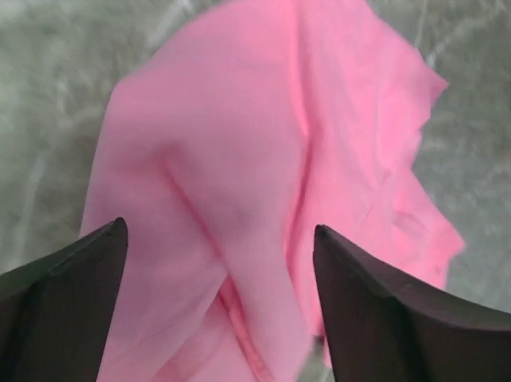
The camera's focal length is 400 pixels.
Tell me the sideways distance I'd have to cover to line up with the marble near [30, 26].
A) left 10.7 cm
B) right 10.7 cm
A) left 10.7 cm
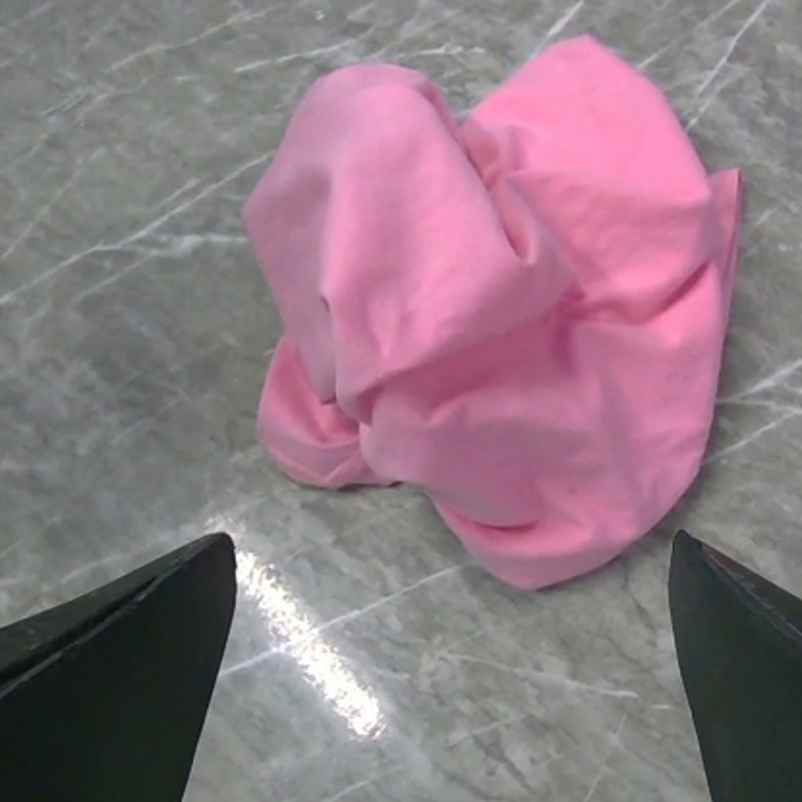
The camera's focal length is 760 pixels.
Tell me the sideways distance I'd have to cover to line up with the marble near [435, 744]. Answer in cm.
Left 1.3 cm
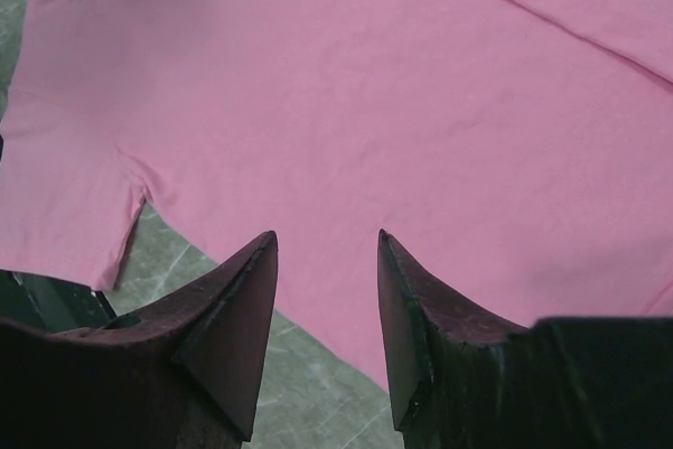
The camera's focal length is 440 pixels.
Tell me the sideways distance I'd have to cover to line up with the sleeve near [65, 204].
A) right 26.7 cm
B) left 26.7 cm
B) left 26.7 cm
